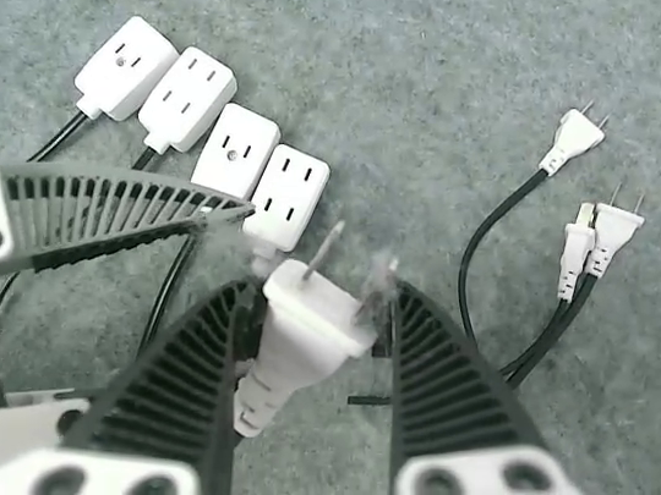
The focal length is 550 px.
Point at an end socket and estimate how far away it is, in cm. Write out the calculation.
Location: (289, 196)
Edges: (265, 243), (305, 155)
Apparent size = √((305 - 265)² + (243 - 155)²) = 97 px
Actual size ≈ 4.7 cm
Depth = focal length · actual size / apparent size = 550 · 4.7 / 97 = 26.6 cm
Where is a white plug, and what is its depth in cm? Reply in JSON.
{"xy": [311, 330], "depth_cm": 11.6}
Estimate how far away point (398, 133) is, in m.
0.302
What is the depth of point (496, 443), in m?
0.081
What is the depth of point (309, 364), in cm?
12.1
